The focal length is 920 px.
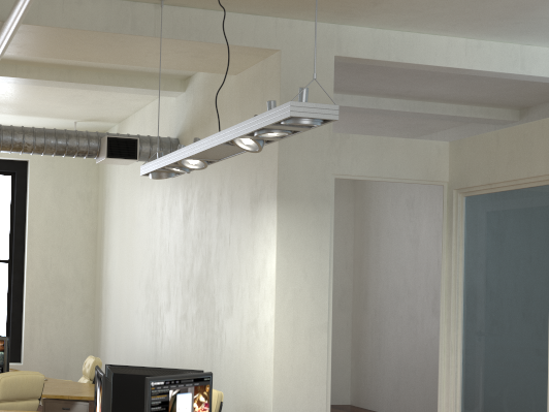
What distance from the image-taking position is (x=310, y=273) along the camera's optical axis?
28.3ft

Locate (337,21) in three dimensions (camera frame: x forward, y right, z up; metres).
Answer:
(8.86, 0.56, 1.70)

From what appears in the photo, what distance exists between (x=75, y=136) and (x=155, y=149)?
0.99 meters

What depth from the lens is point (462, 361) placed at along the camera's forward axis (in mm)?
9045

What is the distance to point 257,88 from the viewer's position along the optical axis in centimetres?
912

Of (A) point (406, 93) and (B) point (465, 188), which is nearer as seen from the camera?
(B) point (465, 188)

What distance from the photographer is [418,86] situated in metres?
11.6

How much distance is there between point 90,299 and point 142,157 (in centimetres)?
445

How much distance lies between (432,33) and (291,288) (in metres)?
2.85

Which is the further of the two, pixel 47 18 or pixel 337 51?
pixel 337 51

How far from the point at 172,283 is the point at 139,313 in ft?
4.73

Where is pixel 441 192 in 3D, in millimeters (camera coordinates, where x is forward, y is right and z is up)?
(14522, 2440, 183)

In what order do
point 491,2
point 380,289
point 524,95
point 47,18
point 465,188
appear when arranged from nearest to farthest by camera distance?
1. point 47,18
2. point 491,2
3. point 465,188
4. point 524,95
5. point 380,289

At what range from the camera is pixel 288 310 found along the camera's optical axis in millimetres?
8516

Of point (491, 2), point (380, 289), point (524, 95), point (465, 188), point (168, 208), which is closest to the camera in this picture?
point (491, 2)

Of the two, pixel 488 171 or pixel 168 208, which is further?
pixel 168 208

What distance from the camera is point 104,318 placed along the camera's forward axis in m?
14.1

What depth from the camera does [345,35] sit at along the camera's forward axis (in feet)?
29.4

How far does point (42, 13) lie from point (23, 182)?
7.20 meters

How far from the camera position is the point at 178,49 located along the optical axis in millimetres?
8581

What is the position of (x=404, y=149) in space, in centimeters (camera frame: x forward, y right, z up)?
(914, 119, 53)

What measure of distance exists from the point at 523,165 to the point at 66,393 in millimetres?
5054

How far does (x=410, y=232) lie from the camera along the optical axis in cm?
1519
